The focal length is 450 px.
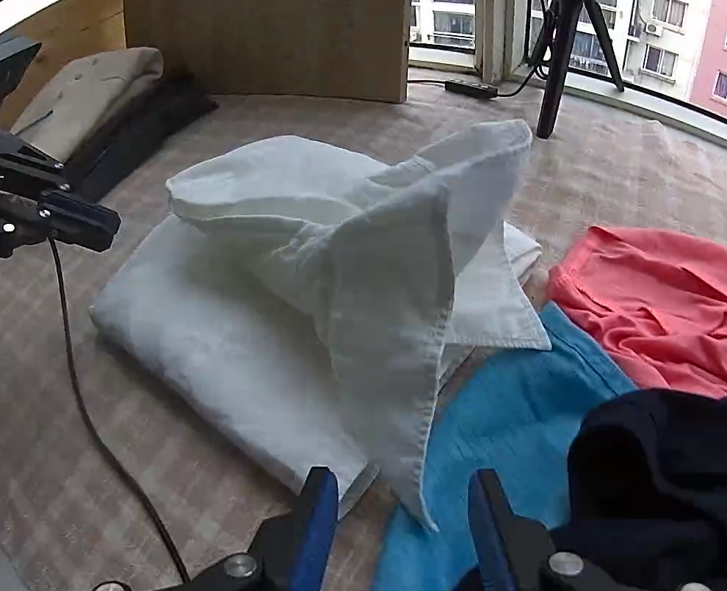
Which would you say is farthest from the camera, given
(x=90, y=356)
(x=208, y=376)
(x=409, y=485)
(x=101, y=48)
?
(x=101, y=48)

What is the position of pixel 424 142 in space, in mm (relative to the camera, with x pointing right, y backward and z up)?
(57, -431, 154)

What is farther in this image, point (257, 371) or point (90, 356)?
point (90, 356)

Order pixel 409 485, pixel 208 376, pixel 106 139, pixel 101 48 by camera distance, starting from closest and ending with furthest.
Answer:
1. pixel 409 485
2. pixel 208 376
3. pixel 106 139
4. pixel 101 48

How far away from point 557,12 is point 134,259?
1.590 ft

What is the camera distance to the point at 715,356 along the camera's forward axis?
19.5 cm

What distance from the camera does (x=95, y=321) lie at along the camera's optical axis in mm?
294

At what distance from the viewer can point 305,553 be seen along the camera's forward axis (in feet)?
0.25

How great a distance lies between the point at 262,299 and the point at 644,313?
23.1 cm

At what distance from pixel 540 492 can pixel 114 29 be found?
998mm

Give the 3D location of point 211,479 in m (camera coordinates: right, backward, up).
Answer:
(-0.082, -0.216, -0.094)

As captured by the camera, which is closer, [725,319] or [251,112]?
[725,319]

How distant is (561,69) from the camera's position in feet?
1.34

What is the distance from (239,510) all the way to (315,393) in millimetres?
73

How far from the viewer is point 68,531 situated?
197mm

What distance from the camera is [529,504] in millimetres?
180

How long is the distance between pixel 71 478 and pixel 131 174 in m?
0.39

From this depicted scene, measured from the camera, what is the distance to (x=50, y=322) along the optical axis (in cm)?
32.6

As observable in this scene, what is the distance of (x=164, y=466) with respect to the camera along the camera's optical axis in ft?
0.73

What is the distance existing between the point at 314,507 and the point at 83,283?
1.201ft

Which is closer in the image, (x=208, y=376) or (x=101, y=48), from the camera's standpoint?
(x=208, y=376)

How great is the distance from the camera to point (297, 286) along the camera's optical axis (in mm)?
238

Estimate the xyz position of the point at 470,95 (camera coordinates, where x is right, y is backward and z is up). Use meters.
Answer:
(0.124, -0.510, 0.251)
